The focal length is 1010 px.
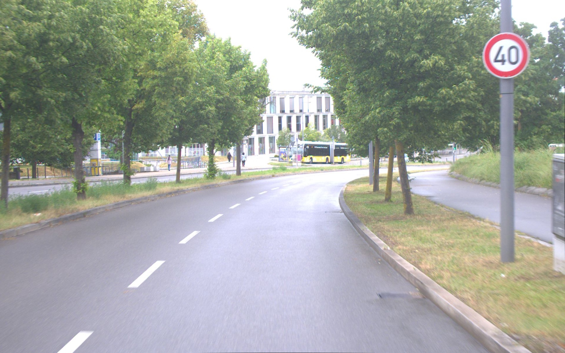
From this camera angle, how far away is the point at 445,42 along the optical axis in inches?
832

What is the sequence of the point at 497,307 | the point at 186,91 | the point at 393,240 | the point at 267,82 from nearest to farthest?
1. the point at 497,307
2. the point at 393,240
3. the point at 186,91
4. the point at 267,82

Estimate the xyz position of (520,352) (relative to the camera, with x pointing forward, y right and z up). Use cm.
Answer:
(743, 177, -132)

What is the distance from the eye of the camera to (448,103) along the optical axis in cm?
2129

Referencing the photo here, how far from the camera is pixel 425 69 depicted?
21378 mm

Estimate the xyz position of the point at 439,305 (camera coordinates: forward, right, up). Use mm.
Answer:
(10595, 1668, -1383)

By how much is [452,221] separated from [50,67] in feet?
32.9

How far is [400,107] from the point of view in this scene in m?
22.0

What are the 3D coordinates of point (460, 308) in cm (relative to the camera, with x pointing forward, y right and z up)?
(968, 173, -129)

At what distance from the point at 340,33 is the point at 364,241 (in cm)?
484

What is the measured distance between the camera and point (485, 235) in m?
18.3

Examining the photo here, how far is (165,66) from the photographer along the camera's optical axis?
3694 cm

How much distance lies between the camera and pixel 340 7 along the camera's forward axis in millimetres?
21342

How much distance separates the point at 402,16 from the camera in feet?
68.9

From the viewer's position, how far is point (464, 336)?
8.77 meters

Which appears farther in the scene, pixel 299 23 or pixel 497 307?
pixel 299 23

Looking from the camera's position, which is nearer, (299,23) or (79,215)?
(299,23)

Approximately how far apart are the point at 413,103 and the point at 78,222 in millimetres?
8000

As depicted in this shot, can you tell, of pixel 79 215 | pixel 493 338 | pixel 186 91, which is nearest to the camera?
pixel 493 338

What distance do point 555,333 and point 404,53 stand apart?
13702 millimetres

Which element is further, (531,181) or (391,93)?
(531,181)

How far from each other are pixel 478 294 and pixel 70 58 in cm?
1357

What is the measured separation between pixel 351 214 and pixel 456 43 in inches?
279
